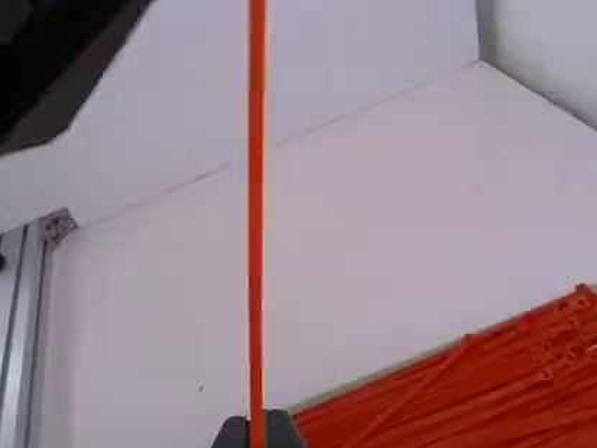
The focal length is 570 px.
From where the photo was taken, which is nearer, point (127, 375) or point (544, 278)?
point (544, 278)

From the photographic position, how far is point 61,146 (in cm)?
70.8

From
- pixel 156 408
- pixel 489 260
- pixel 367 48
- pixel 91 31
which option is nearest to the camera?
pixel 91 31

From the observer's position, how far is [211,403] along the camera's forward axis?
50.2 centimetres

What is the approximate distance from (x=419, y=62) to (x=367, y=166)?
0.19 meters

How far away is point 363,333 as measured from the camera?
520 millimetres

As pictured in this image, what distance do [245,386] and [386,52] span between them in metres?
0.49

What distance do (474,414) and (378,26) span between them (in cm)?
51.3

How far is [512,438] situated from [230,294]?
11.99 inches

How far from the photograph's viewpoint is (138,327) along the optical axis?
59.7 centimetres

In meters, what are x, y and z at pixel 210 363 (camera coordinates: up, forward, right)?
(-0.134, 0.537, -0.085)

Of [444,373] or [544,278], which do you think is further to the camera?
[544,278]

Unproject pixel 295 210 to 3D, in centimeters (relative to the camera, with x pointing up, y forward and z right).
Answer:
(1.6, 68.0, -0.4)

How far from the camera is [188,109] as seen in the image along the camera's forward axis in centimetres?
73.1

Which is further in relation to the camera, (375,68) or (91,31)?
(375,68)

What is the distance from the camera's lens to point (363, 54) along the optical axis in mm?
766

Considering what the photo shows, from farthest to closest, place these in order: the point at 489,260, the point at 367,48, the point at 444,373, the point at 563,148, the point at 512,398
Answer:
the point at 367,48 > the point at 563,148 > the point at 489,260 > the point at 444,373 > the point at 512,398

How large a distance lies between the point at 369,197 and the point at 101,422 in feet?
1.23

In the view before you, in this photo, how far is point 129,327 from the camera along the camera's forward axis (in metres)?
0.60

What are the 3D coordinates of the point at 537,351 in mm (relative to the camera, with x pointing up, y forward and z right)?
(-100, 455, 186)

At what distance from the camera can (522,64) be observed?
780mm

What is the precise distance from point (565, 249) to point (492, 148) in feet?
0.59

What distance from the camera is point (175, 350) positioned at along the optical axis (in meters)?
0.56
